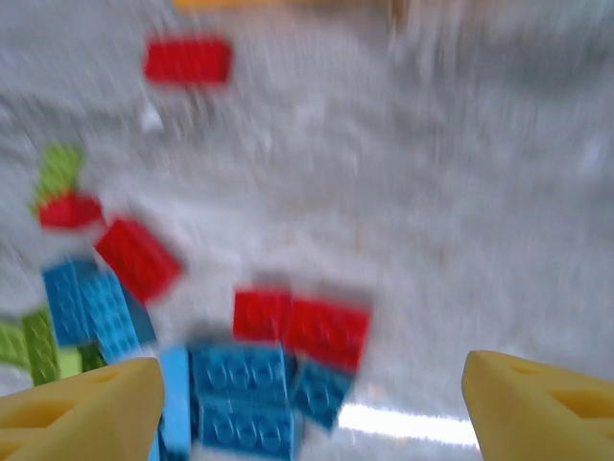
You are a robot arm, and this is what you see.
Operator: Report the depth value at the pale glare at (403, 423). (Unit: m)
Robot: 0.229 meters.
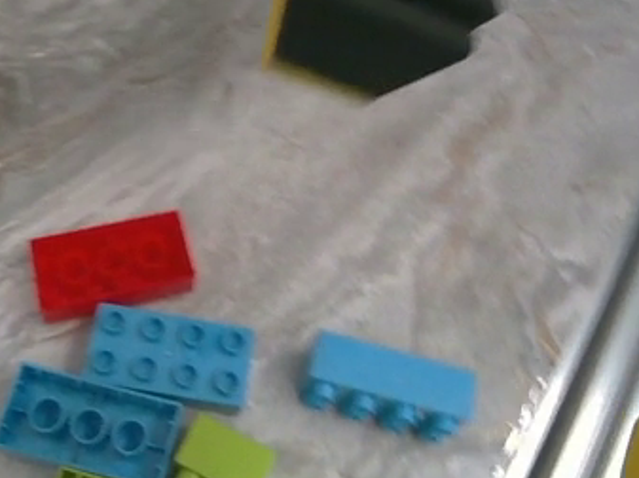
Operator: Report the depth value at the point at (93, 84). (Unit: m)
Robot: 0.356 meters.
